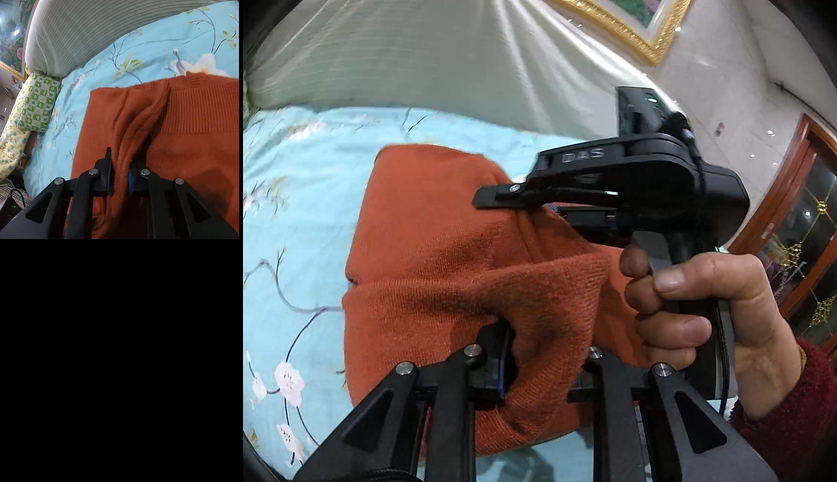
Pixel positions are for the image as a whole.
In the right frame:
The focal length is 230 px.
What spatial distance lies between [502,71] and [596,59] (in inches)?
9.97

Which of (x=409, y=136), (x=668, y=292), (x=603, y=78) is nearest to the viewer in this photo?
(x=668, y=292)

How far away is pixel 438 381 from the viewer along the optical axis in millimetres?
63

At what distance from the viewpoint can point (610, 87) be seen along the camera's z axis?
0.465 m

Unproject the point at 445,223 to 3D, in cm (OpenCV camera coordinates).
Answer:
(-5.9, -1.6, 14.2)

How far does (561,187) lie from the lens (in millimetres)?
122

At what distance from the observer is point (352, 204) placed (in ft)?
0.571

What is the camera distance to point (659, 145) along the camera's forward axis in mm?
86

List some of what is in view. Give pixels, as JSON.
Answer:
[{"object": "light blue floral sheet", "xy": [287, 208]}, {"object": "dark red sleeve", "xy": [789, 416]}]

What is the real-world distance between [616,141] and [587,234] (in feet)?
0.254

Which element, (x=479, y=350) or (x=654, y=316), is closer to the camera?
(x=479, y=350)

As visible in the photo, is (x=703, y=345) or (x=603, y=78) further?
(x=603, y=78)

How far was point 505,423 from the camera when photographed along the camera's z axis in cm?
7.2

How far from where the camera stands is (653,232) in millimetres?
119

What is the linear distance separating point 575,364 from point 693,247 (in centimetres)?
9.4

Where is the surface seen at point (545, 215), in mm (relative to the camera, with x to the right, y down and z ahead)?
(7, -23, 155)

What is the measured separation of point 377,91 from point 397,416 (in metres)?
0.469

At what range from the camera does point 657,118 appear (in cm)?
11.2
